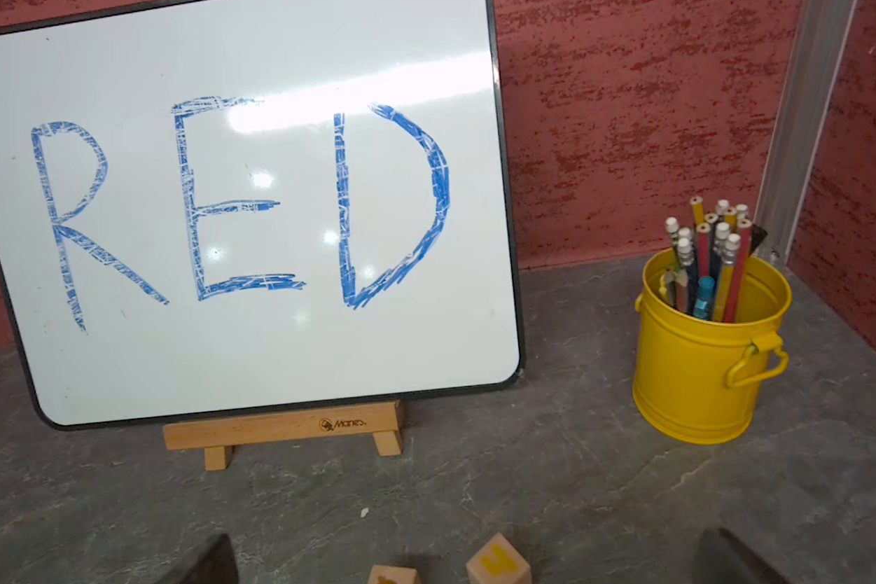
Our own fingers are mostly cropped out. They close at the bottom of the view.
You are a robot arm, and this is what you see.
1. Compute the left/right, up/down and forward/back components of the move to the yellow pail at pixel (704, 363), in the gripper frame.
16.6 cm to the right, 9.7 cm down, 21.0 cm forward
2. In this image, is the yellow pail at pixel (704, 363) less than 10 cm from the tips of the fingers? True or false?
false
